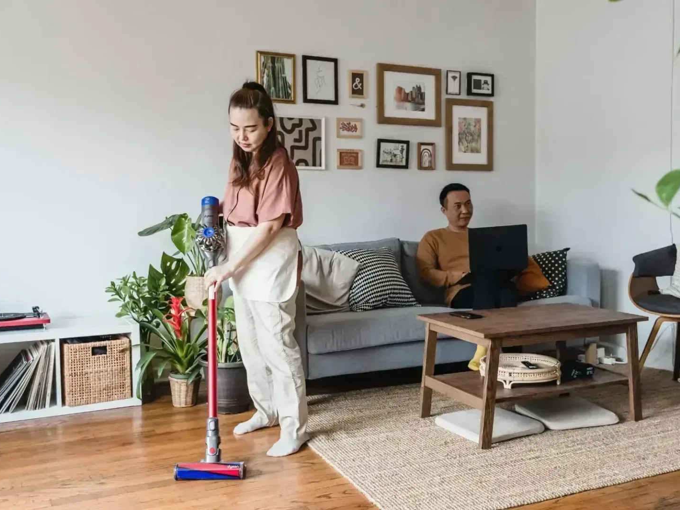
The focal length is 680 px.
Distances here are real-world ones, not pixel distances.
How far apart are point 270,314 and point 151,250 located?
140 centimetres

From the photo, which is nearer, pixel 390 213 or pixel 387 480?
pixel 387 480

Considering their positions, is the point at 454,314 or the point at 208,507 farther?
the point at 454,314

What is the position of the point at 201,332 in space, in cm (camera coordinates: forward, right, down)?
(337, -68, 38)

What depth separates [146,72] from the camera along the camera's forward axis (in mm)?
3673

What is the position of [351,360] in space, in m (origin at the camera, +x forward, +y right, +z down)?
(3.32, 0.05, 0.51)

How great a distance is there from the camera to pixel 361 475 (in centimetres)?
233

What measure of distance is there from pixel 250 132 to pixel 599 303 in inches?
102

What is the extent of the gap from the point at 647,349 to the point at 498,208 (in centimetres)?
158

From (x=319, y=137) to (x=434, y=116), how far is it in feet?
2.70

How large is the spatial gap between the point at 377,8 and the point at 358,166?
0.99 metres

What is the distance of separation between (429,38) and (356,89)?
2.13ft

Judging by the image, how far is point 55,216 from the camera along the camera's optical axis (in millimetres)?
3503

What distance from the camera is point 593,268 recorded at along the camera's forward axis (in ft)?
12.8

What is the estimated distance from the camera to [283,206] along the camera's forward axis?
2.49 metres

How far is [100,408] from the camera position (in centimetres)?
322

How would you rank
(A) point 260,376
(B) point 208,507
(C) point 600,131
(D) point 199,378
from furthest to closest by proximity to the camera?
1. (C) point 600,131
2. (D) point 199,378
3. (A) point 260,376
4. (B) point 208,507

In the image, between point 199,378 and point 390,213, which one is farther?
point 390,213

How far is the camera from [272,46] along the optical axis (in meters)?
3.93

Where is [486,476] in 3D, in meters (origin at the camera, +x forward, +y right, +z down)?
(2.29, 0.50, 0.75)

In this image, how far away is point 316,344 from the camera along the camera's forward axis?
3232 millimetres

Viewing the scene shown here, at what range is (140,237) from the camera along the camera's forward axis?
145 inches

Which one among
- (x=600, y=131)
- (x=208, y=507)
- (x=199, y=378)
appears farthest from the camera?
(x=600, y=131)
